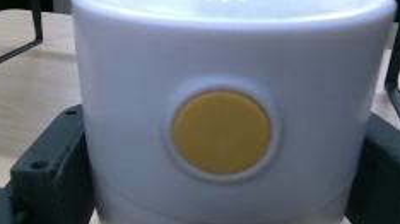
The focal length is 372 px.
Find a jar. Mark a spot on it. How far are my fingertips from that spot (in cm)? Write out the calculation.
Where the fingertips would meet: at (209, 124), depth: about 11.2 cm
Jar: at (221, 71), depth: about 5.3 cm
Ahead = object depth - fingertip depth = 5.3 - 11.2 = -5.9 cm
Right of the fingertips: about -0.3 cm
Down from the fingertips: about -1.1 cm
Distance = sqrt(ahead^2 + right^2 + down^2) = sqrt((-5.9)^2 + (-0.3)^2 + (-1.1)^2) = 6.0 cm
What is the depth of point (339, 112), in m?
0.060
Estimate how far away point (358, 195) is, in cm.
8.2
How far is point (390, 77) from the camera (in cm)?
41.3
